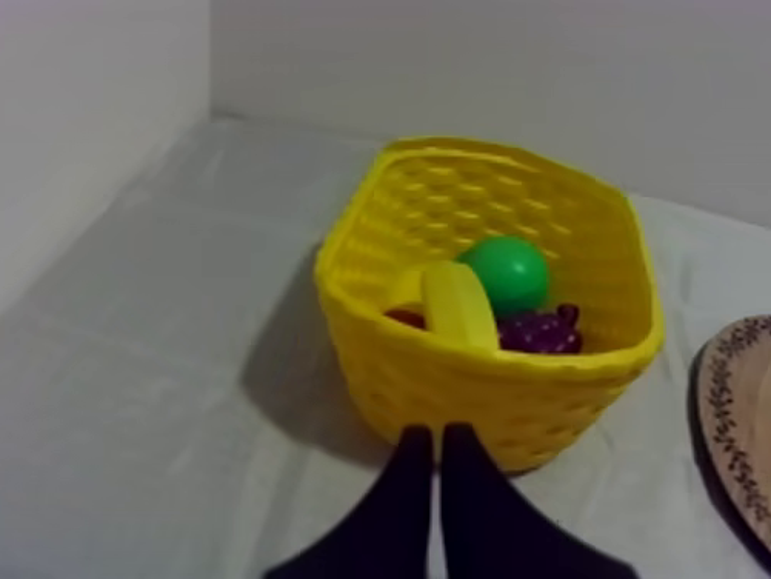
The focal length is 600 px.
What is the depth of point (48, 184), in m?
0.41
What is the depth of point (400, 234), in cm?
45.1
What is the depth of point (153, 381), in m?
0.37
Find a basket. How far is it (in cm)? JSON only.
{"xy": [453, 191], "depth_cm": 45.8}
